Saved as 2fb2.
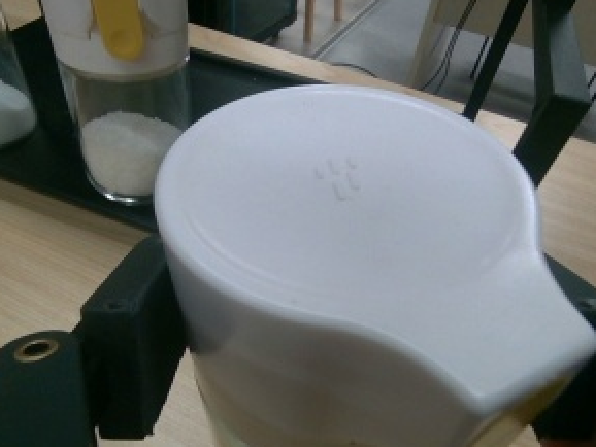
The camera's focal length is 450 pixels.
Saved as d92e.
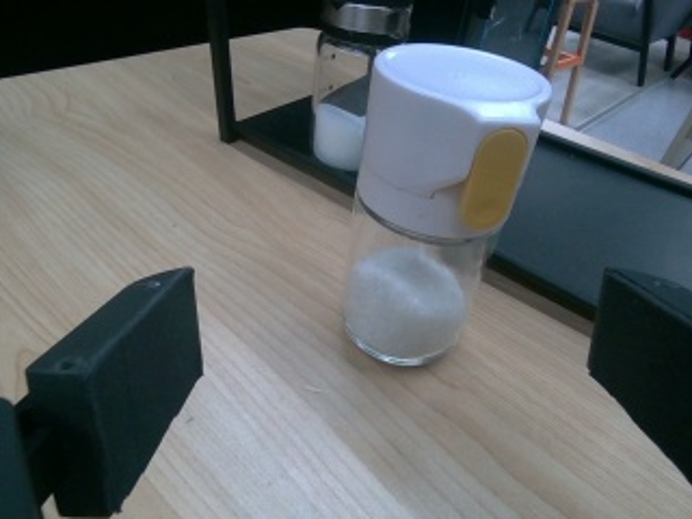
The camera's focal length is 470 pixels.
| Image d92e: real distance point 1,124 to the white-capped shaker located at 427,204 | 366 mm. |
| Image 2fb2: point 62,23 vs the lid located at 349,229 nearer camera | The lid located at 349,229. |
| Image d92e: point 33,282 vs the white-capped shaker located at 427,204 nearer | The white-capped shaker located at 427,204. |
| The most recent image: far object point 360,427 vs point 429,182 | Point 360,427. |
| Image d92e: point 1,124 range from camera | 361 mm. |
